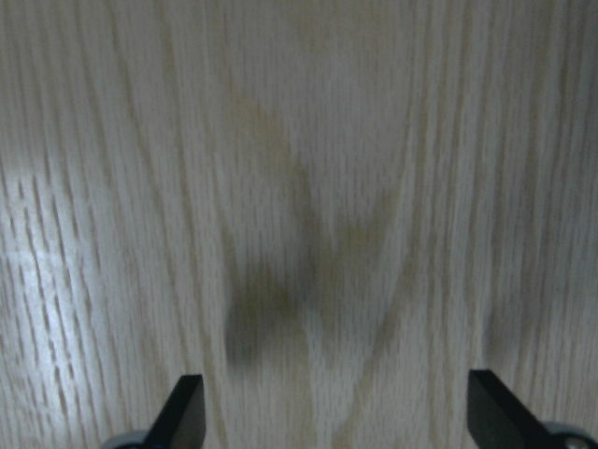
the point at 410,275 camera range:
7.1 inches.
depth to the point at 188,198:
6.7 inches.
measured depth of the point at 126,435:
7.0 inches.
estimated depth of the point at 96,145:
6.4 inches.
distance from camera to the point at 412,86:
6.5 inches.
